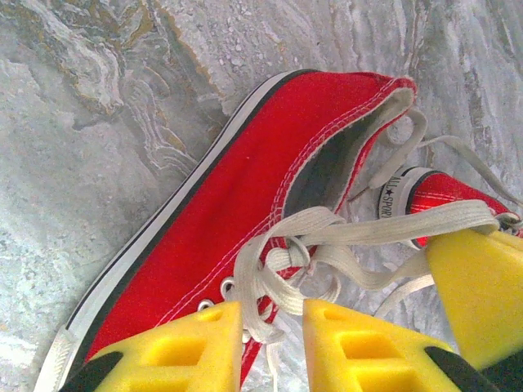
In the direction the gripper is pointing, how far off is the red shoe at (238, 188)?
57 millimeters
Please give the horizontal and the vertical move that line up the jaws with the red shoe at (238, 188).
14 millimeters left, then 15 millimeters up
how much further forward from the jaw tips to the knot at (288, 257)
31 millimeters
